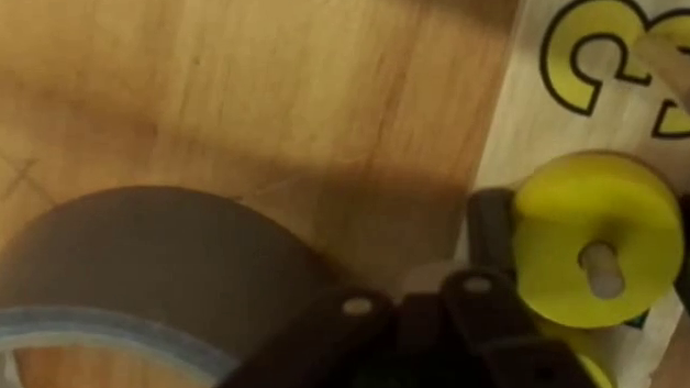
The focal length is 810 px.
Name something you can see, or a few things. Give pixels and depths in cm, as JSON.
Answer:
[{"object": "yellow disc", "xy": [561, 248], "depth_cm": 16.6}]

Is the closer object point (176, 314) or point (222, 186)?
point (176, 314)

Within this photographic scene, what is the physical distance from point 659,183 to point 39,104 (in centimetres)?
13.3

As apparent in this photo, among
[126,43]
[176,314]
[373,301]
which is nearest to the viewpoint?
[373,301]

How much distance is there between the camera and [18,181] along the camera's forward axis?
19.1 cm

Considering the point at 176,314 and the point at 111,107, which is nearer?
the point at 176,314

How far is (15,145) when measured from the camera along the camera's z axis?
0.612 ft

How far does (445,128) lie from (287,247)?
0.044 m

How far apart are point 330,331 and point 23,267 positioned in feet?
0.249

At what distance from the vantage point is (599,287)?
0.161 meters

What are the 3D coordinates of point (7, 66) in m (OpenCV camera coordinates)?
(-0.070, -0.027, 0.179)

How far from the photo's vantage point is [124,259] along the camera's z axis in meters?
0.159

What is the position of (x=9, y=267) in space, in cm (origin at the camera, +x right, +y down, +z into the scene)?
(-6.3, 1.4, 16.6)

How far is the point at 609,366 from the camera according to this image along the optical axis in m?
0.195

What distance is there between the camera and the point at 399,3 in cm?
16.2

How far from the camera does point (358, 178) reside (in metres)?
0.181

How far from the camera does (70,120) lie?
7.18 inches
